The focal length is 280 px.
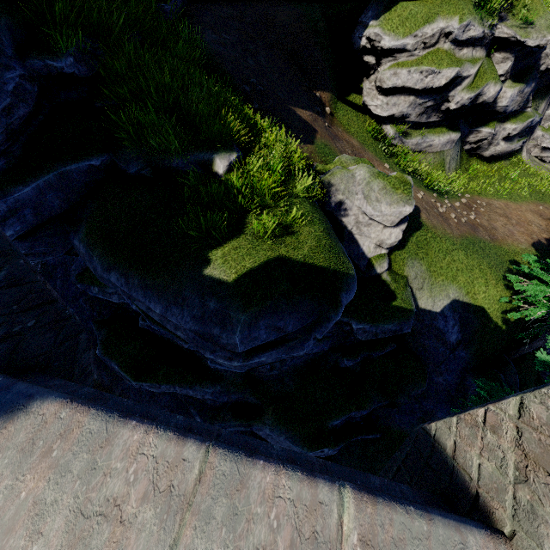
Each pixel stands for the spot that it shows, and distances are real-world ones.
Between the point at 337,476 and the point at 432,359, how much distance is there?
12636mm

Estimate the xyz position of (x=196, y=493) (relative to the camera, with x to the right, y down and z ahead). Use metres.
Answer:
(-0.32, 0.88, 1.11)

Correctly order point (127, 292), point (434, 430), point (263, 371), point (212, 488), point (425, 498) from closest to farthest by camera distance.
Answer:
point (212, 488) → point (425, 498) → point (434, 430) → point (127, 292) → point (263, 371)

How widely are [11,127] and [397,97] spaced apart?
15.0 metres

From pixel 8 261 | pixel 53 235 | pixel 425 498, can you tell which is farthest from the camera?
pixel 53 235

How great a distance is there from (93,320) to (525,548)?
12707 millimetres

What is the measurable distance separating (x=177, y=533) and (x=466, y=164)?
23.8 metres

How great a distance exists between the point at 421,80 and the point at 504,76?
6.13m

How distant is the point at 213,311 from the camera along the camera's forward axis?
17.1 ft

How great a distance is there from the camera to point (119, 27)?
6617 mm

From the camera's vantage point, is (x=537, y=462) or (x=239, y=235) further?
(x=239, y=235)

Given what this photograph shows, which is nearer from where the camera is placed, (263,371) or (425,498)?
(425,498)

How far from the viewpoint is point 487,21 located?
1205cm

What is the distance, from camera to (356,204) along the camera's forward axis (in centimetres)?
895

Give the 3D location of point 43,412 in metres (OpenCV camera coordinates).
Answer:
(-1.01, 0.60, 1.20)

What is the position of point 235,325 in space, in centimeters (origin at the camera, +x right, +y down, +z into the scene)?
(-73, 94, 513)

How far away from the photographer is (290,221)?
653 cm

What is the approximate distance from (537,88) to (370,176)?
1973cm

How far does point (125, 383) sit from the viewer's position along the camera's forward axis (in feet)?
35.3

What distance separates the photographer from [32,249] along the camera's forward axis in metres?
6.63

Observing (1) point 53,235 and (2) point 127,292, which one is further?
(1) point 53,235

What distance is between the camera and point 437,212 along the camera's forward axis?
13305 mm

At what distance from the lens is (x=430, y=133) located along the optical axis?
1538 cm
